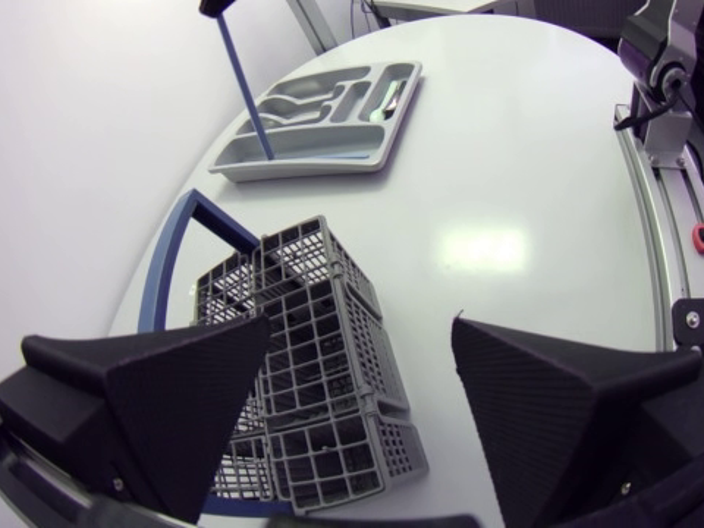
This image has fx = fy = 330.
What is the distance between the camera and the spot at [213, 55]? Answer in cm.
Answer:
75.7 cm.
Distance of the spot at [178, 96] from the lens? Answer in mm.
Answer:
693 mm.
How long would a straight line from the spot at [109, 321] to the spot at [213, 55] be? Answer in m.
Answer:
0.757 m.
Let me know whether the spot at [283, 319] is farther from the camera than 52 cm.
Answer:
No.
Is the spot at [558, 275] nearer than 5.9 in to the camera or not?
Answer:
No.
